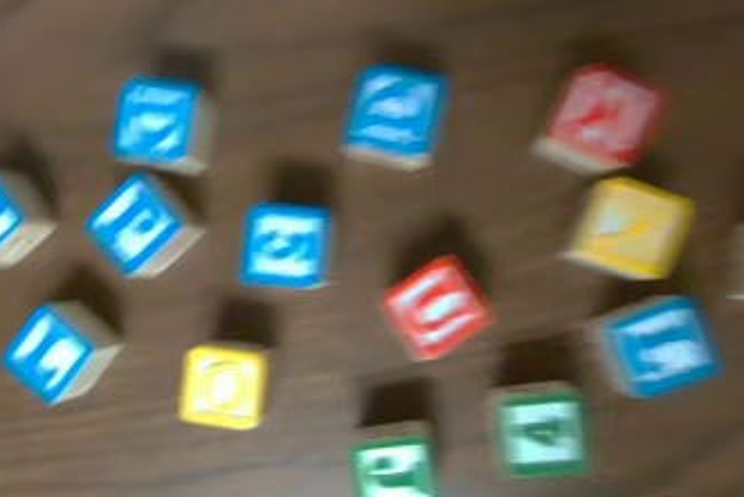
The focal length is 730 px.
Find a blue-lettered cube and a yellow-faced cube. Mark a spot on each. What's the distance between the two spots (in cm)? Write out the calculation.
Blue-lettered cube: pixel (288, 228), depth ~ 28.5 cm
Yellow-faced cube: pixel (637, 217), depth ~ 26.8 cm
Difference in the image plane ~ 12.9 cm
Depth difference = 28.5 - 26.8 = 1.7 cm
Distance = sqrt(difference in the image plane**2 + depth difference**2) = sqrt(12.9**2 + 1.7**2) = 13.0 cm
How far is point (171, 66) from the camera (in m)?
0.321
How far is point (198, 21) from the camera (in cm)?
31.9
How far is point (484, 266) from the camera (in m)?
0.306
